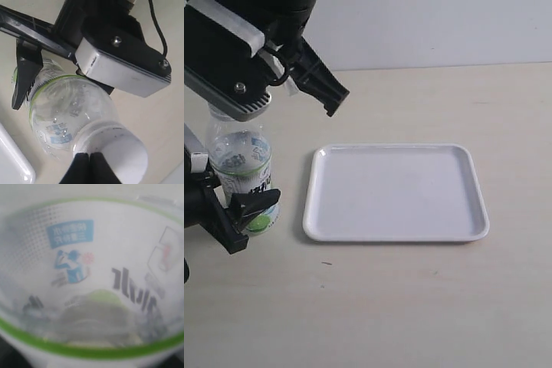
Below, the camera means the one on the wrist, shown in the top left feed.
Input: What is the distance between the camera and the bottle cap at [119, 152]?
Output: 116 millimetres
Input: left/right + up/down from the tool axis to the bottle cap at [119, 152]
Output: Right: 14 millimetres, then up: 11 millimetres
